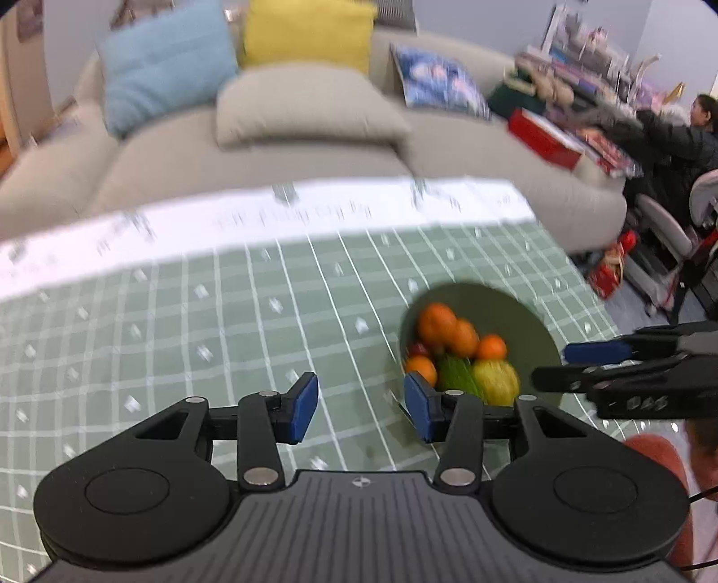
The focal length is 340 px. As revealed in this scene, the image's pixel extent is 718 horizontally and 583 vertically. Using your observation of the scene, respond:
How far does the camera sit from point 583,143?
100.0cm

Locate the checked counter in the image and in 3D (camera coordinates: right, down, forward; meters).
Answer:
(180, 341), at (-0.215, 0.048, 0.352)

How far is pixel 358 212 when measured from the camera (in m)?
0.561

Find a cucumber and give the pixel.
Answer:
(458, 377)

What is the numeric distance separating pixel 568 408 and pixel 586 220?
86.7cm

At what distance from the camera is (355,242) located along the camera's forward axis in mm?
507

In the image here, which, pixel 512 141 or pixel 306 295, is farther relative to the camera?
pixel 512 141

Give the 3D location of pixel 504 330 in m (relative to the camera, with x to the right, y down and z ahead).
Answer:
(0.178, 0.038, 0.391)

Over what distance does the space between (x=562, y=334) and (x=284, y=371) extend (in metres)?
0.414

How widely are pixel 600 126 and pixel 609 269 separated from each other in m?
0.718

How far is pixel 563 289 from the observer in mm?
524

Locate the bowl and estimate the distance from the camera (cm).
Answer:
(525,323), 37.0 cm

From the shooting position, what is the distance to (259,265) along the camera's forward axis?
0.448 m

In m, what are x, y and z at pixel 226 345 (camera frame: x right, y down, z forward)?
(-0.156, 0.051, 0.362)

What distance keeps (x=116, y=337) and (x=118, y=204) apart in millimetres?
330

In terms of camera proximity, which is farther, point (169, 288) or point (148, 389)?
point (169, 288)

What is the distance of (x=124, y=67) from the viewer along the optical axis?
24.04 inches

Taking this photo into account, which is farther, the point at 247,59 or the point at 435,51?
the point at 435,51

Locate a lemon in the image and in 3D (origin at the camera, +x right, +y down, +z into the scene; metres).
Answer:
(496, 381), at (0.140, 0.085, 0.322)

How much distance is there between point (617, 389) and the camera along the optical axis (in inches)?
5.13

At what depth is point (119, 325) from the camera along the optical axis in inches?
13.64
